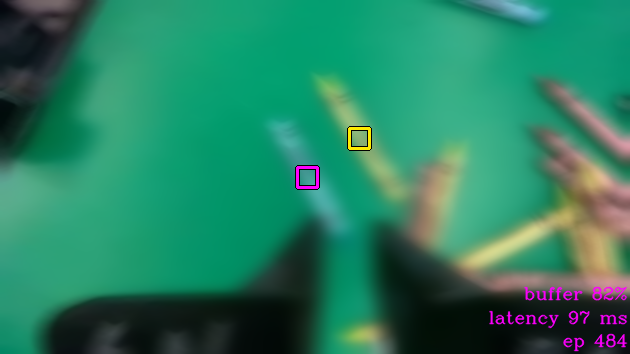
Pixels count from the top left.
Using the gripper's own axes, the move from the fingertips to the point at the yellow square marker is 16 mm right, 8 mm up and 103 mm forward.
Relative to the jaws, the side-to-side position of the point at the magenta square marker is 17 mm left.
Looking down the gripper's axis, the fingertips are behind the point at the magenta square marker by 92 mm.
